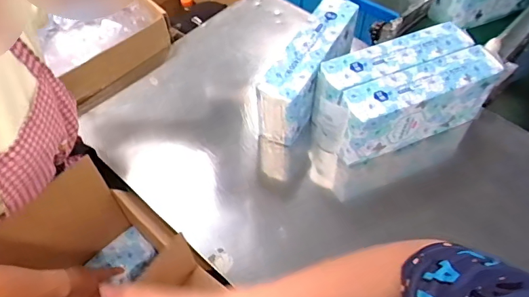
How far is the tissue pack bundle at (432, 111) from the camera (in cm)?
97.3
